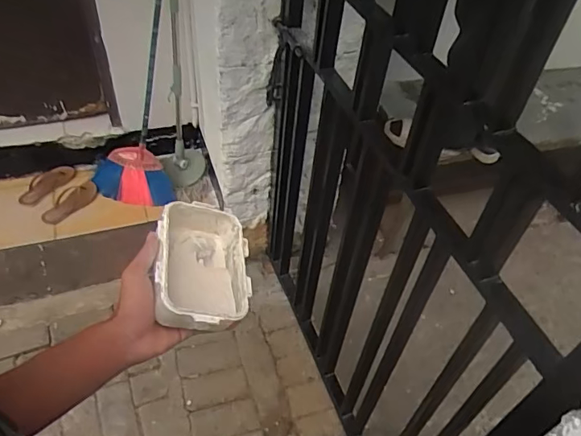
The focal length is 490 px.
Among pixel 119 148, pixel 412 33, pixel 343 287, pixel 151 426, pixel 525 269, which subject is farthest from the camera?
pixel 525 269

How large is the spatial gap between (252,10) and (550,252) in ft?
5.895

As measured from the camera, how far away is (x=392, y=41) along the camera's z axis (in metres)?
0.812

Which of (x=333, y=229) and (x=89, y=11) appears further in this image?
(x=333, y=229)

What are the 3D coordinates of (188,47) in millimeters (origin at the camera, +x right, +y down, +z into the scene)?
(-324, -545, 1545)

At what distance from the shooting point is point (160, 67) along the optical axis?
5.250ft

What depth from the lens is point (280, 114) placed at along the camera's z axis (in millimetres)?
1437

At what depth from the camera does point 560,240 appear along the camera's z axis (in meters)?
2.316

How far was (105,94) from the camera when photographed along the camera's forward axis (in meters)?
1.740

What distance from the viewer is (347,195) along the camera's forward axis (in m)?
2.206

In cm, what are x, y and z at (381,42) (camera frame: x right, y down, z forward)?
(16.4, -31.5, 86.9)

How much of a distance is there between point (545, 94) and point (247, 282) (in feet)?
6.784

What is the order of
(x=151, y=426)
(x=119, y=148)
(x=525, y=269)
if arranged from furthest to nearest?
(x=525, y=269)
(x=119, y=148)
(x=151, y=426)

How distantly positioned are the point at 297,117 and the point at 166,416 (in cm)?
101.1

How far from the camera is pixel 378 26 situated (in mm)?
862

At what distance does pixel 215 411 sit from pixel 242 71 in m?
1.046

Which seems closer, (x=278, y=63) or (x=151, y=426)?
(x=278, y=63)

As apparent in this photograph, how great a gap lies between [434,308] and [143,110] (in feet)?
4.573

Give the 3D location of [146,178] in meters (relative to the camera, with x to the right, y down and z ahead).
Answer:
(-0.524, -0.145, 1.760)

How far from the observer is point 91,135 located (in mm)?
1788

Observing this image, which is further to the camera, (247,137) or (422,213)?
(247,137)

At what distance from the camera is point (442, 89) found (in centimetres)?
73.9

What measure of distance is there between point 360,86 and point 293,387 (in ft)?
3.470
